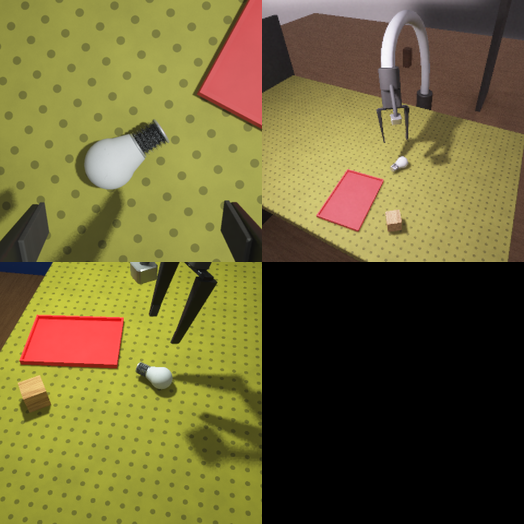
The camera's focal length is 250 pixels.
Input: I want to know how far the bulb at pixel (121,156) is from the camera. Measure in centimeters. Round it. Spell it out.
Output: Twenty centimetres.
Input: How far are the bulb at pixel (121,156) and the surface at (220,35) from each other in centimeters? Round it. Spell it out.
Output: Fifteen centimetres.
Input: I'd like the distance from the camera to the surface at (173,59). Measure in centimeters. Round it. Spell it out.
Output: Twenty-four centimetres.
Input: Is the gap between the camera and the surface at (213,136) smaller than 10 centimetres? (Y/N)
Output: N.
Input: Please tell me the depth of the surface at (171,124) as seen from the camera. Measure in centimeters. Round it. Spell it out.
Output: Twenty-four centimetres.
